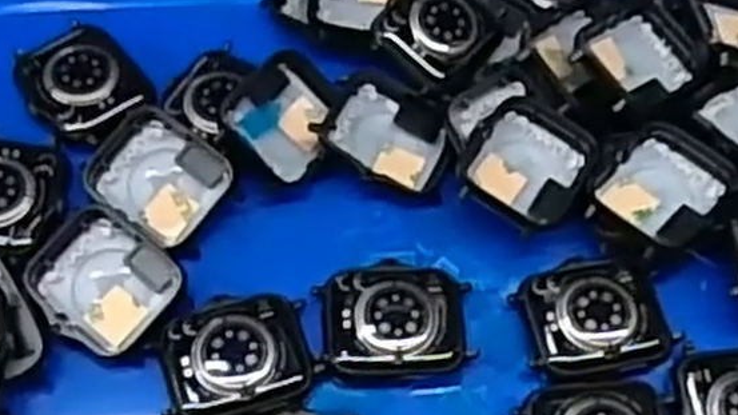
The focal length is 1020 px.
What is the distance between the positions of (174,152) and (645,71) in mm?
163

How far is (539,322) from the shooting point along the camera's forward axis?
312mm

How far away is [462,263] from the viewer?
12.93 inches

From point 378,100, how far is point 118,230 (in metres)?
0.097

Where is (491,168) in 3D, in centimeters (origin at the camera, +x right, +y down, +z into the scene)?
(4.0, -1.2, 33.1)

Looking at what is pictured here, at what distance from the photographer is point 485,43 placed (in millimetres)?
357

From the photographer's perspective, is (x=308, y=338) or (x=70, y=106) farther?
(x=70, y=106)

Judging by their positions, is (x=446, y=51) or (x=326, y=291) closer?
(x=326, y=291)

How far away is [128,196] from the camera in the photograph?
0.330 m

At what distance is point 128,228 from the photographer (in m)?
0.315

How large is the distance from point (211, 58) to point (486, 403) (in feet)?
0.500

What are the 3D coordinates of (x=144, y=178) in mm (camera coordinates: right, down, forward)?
(-73, -9, 331)

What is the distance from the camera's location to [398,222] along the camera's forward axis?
1.097ft

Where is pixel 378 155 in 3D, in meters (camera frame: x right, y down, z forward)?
(0.003, -0.017, 0.343)

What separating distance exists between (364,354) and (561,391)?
0.059 meters

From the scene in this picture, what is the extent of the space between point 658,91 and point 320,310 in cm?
13.7

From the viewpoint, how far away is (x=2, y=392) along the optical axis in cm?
28.5

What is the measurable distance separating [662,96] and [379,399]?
0.141 m

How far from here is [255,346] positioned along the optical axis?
296mm

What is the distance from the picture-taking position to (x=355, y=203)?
0.335m

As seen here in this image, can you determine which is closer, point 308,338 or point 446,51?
point 308,338
